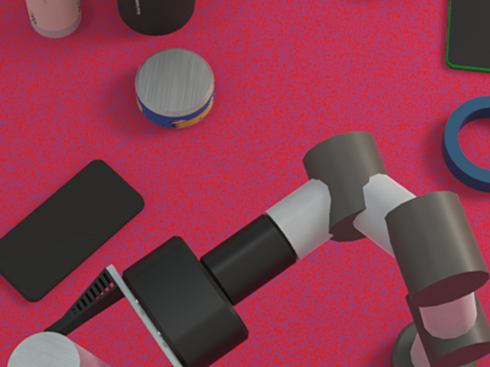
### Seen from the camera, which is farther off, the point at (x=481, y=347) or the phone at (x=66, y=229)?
The phone at (x=66, y=229)

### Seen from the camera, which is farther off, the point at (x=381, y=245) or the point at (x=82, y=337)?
The point at (x=82, y=337)

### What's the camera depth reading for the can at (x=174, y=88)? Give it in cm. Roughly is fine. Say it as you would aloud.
One hundred forty-four centimetres

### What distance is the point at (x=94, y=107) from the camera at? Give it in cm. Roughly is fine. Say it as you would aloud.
One hundred forty-six centimetres

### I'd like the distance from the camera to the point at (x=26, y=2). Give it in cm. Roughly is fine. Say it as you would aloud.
One hundred forty-seven centimetres

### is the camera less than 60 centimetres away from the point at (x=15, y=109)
No

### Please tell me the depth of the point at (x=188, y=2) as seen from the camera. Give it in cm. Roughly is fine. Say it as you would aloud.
One hundred forty-eight centimetres

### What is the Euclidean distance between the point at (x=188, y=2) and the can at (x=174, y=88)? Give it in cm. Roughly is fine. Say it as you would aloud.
Eleven centimetres

